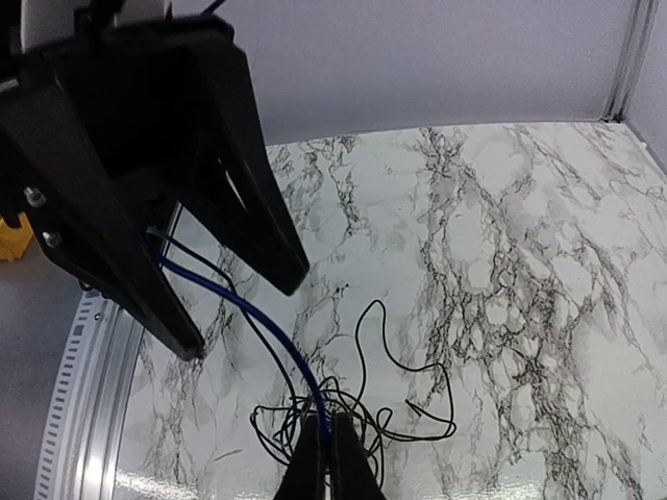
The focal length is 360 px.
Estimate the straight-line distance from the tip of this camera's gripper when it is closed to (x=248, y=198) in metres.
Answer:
0.070

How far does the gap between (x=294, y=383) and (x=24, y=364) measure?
39.3cm

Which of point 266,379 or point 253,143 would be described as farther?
point 266,379

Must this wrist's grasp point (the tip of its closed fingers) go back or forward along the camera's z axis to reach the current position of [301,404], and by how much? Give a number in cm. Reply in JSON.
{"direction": "forward", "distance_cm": 19.2}

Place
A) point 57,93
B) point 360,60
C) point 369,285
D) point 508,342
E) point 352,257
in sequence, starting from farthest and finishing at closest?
point 360,60 > point 352,257 > point 369,285 > point 508,342 > point 57,93

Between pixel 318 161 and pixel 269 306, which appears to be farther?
pixel 318 161

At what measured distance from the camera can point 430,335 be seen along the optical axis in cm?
30.2

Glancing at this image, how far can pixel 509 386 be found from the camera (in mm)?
259

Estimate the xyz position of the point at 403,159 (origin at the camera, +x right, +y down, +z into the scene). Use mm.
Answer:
(101, -112, 445)

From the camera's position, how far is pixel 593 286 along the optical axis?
0.291 m

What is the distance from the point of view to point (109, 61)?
8.1 cm

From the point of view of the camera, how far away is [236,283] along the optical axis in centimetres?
37.5

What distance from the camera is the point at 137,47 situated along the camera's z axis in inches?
3.46

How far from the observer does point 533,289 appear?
0.307 metres

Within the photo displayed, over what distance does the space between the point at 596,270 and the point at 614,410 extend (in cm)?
14.7

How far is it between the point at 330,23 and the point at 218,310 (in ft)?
1.288

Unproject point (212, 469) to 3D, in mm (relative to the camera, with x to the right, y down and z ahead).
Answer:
(-97, 191, 259)

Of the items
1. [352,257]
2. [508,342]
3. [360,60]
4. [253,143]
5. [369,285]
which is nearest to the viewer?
[253,143]

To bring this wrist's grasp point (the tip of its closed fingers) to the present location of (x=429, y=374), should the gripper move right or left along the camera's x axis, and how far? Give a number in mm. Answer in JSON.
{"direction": "right", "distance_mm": 87}

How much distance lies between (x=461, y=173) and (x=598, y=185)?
0.190 meters

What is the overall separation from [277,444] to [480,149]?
418mm

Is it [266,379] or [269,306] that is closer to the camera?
[266,379]

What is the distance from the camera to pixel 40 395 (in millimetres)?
325

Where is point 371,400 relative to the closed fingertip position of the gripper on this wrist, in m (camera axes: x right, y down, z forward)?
(0.038, 0.075, 0.184)

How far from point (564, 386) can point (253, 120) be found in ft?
1.021

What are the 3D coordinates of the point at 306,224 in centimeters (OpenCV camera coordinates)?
(-2.0, -2.6, 40.8)

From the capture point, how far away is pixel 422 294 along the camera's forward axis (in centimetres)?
32.8
